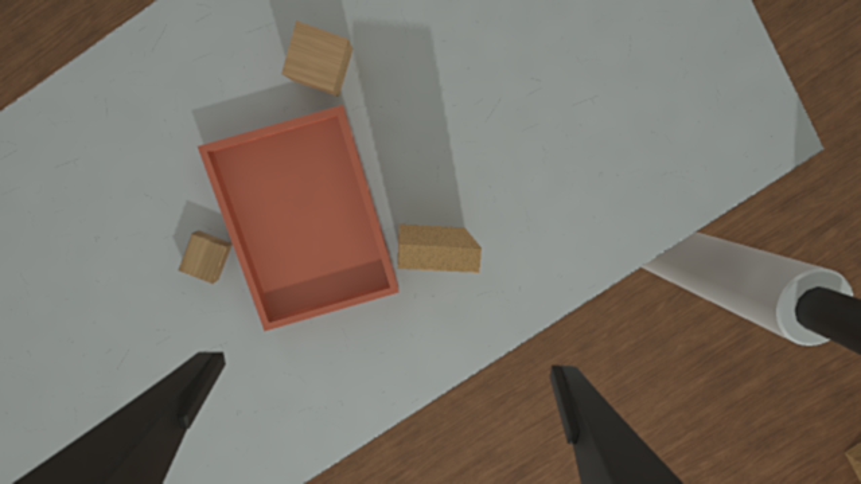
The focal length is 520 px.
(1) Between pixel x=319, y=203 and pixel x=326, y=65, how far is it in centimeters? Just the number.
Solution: 14
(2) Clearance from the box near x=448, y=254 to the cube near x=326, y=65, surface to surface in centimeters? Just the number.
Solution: 14
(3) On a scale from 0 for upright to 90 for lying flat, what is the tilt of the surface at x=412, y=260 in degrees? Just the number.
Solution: 90
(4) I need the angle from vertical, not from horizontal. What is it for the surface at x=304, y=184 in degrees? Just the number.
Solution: 90
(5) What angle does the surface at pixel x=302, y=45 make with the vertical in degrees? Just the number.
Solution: 90
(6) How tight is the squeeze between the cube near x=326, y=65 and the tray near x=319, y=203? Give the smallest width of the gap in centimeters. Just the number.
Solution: 1
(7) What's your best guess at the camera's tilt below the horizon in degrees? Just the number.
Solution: 79
